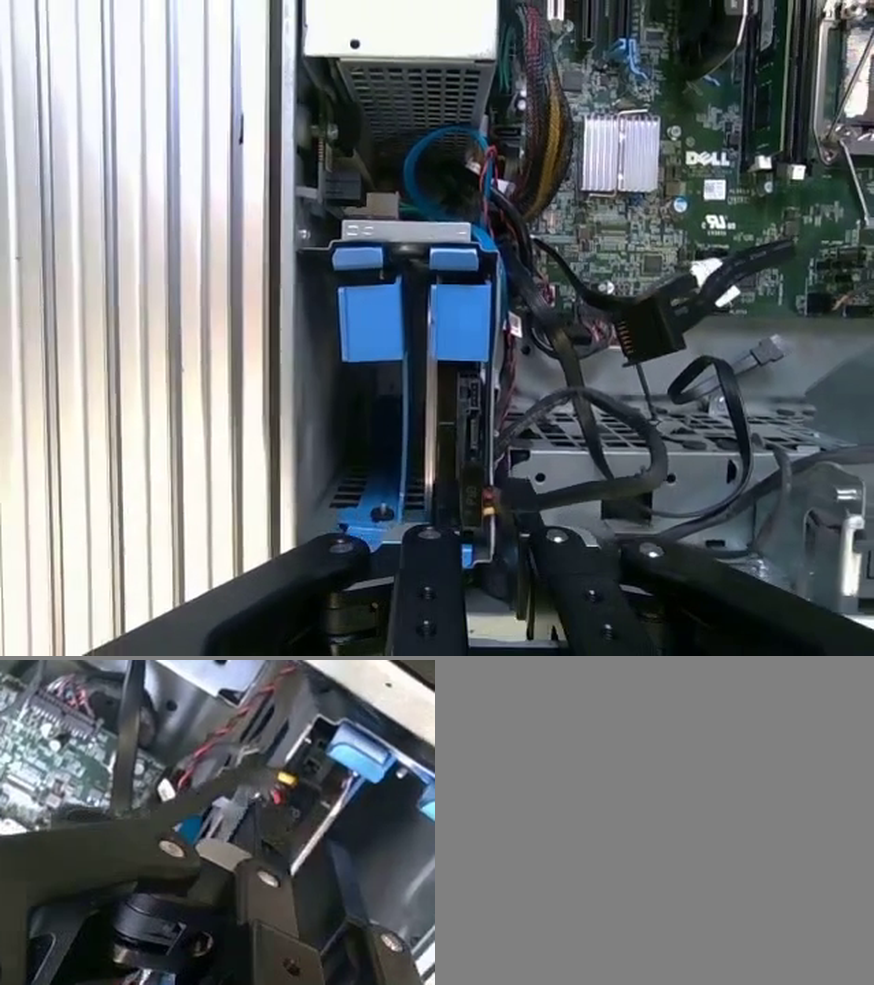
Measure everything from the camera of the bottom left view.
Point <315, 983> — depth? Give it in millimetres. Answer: The depth is 90 mm.
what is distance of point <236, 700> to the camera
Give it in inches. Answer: Estimated at 8.9 in.
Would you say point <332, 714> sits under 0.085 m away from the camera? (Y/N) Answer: N
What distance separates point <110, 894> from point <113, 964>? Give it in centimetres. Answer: Roughly 1.2 cm.
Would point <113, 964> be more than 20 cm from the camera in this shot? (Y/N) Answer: N
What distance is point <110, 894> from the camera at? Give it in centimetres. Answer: Estimated at 10.0 cm.
